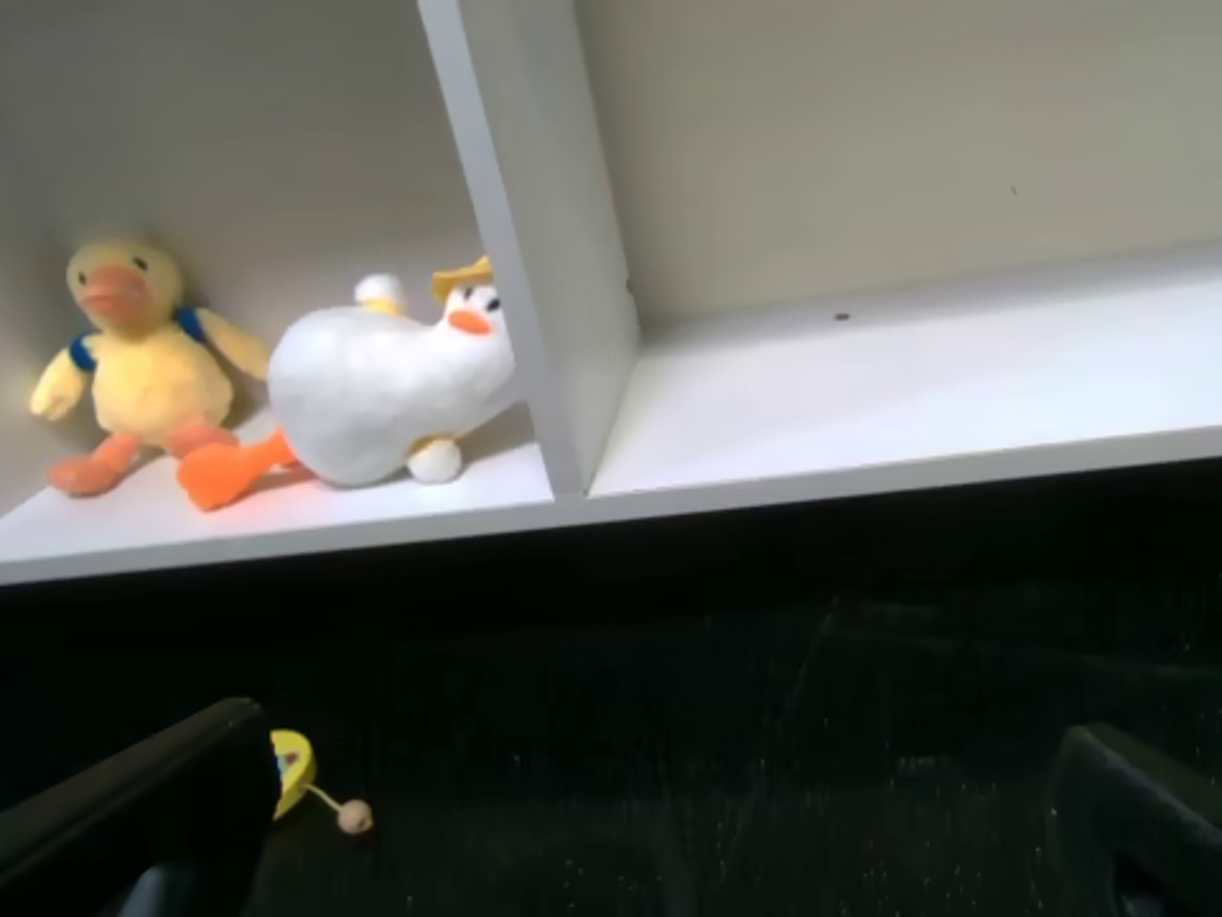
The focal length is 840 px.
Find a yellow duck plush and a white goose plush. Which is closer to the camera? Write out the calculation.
Yellow duck plush: pixel (133, 362), depth ~ 42.2 cm
White goose plush: pixel (385, 385), depth ~ 33.7 cm
Compare the depths: 33.7 < 42.2
Closer to the camera: white goose plush
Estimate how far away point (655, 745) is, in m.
0.323
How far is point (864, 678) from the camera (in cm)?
33.1
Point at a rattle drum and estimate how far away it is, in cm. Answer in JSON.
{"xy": [299, 762], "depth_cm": 34.0}
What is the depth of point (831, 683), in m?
0.333
